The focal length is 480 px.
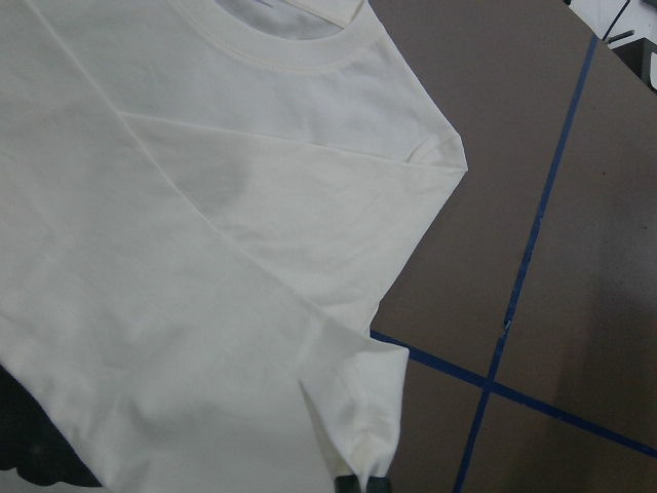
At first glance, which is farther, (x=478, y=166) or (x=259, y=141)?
(x=478, y=166)

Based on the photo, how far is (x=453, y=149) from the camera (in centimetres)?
42.6

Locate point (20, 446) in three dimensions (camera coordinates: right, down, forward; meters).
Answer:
(-0.176, 0.112, 0.270)

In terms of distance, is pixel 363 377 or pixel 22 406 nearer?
pixel 363 377

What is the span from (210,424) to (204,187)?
0.155 meters

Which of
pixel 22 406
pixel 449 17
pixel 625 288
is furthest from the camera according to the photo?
pixel 625 288

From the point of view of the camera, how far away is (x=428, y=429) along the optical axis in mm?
413

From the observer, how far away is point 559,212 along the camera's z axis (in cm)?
49.4

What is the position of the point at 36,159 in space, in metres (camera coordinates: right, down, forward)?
(-0.170, -0.052, 0.277)

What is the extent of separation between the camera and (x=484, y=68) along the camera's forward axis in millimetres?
444

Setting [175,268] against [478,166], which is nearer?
[175,268]

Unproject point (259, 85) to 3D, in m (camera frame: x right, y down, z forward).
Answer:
(-0.050, -0.117, 0.343)

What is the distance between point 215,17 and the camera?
1.077 ft

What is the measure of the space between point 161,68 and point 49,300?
0.161 m

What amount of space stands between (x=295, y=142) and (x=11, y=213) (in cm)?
18.6

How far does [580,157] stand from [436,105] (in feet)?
0.650

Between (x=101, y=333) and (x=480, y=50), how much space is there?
0.396 meters

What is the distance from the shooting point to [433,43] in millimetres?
417

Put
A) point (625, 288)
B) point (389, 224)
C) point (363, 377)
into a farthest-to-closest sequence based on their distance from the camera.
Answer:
1. point (625, 288)
2. point (389, 224)
3. point (363, 377)

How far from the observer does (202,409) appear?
303 millimetres

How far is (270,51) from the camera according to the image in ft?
1.138

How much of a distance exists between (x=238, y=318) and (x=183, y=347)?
40mm

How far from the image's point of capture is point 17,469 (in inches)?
10.58
